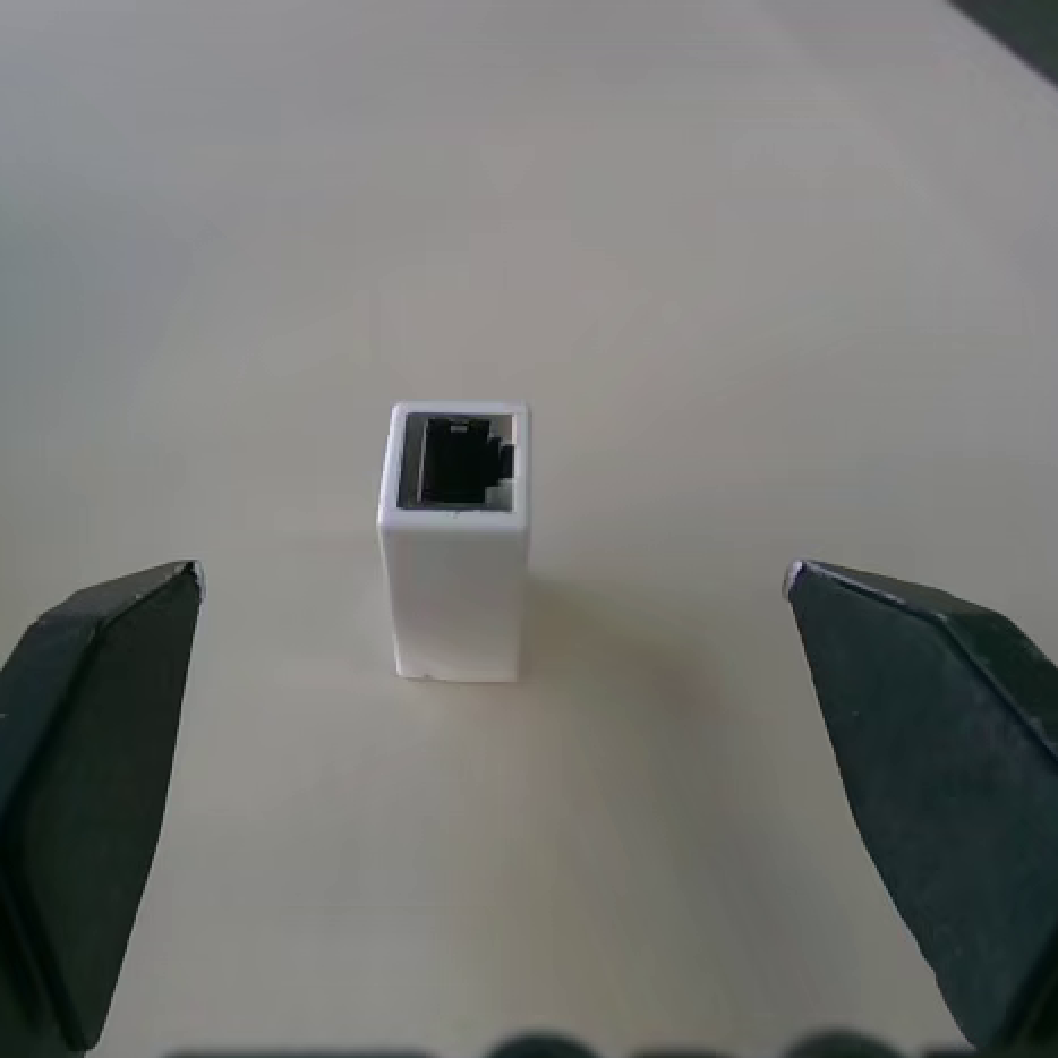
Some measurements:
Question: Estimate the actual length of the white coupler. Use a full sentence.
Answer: In real life, the white coupler is about 41 millimeters long.

